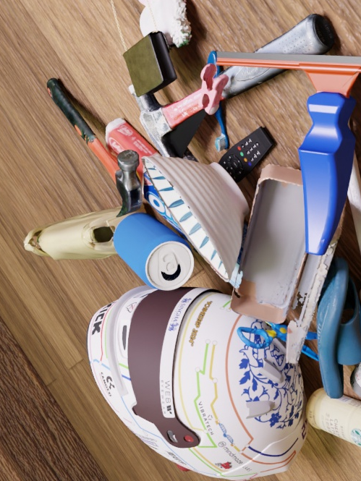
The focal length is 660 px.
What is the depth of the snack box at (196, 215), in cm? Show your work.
Opposite edges: (143, 158), (239, 258)
True span ≈ 19.1 cm
Span in pixels = sqrt((239 - 143)^2 + (258 - 158)^2) = 139 px
Depth = focal length * true span / span in pixels = 660 * 19.1 / 139 = 90.7 cm
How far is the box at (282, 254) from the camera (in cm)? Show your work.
Opposite edges: (268, 165), (296, 362)
True span ≈ 22.7 cm
Span in pixels = sqrt((296 - 268)^2 + (362 - 165)^2) = 199 px
Depth = focal length * true span / span in pixels = 660 * 22.7 / 199 = 75.3 cm
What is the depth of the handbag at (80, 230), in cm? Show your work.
Opposite edges: (23, 239), (124, 219)
True span ≈ 17.2 cm
Span in pixels = sqrt((124 - 23)^2 + (239 - 219)^2) = 103 px
Depth = focal length * true span / span in pixels = 660 * 17.2 / 103 = 110.2 cm
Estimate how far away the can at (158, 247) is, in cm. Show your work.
Opposite edges: (122, 218), (186, 282)
True span ≈ 12.9 cm
Span in pixels = sqrt((186 - 122)^2 + (282 - 218)^2) = 91 px
Depth = focal length * true span / span in pixels = 660 * 12.9 / 91 = 93.6 cm
